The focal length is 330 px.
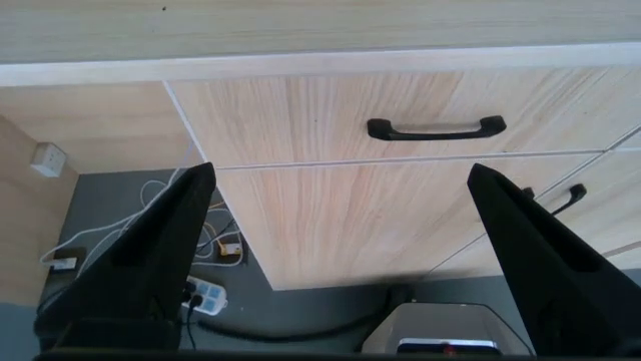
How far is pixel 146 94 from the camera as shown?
32.28 inches

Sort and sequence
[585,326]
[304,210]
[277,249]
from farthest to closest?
[277,249], [304,210], [585,326]

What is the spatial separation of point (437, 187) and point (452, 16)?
0.23 metres

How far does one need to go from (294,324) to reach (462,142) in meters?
0.77

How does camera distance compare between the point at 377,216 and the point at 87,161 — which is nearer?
the point at 377,216

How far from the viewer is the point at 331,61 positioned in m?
0.23

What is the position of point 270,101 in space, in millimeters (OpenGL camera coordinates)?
(-40, 65, -262)

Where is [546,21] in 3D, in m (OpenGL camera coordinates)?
(0.163, 0.119, -0.242)

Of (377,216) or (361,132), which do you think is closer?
(361,132)

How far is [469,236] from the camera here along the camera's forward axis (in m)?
0.62

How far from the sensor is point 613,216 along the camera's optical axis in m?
0.59

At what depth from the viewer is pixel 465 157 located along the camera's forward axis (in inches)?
14.35

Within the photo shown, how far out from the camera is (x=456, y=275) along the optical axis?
0.95 m

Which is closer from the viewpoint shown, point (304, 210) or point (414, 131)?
point (414, 131)

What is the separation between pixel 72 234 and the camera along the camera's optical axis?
998 mm

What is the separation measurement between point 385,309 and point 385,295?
3.9 cm

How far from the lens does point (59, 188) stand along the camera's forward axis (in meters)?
1.00

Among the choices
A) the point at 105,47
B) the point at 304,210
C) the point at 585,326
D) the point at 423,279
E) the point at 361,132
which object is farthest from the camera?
the point at 423,279

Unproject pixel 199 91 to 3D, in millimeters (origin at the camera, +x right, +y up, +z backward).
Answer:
(-90, 68, -243)

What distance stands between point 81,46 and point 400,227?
1.520ft

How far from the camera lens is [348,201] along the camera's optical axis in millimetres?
438

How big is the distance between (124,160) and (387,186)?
95.3 cm

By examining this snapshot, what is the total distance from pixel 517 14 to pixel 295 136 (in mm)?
195
